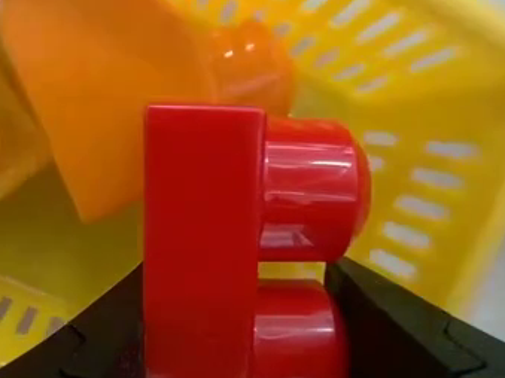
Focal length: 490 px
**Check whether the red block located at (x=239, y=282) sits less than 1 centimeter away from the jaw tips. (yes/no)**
no

